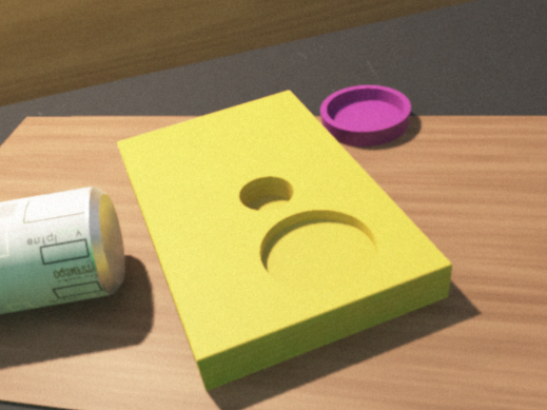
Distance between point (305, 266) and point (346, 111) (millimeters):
156 mm
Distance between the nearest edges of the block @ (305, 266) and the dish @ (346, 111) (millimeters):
10 mm
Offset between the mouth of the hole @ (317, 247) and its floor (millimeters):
7 mm
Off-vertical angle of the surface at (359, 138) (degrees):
3 deg
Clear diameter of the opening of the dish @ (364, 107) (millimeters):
49 mm
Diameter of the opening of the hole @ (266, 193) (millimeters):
29 mm
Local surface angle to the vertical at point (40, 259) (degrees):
32 deg
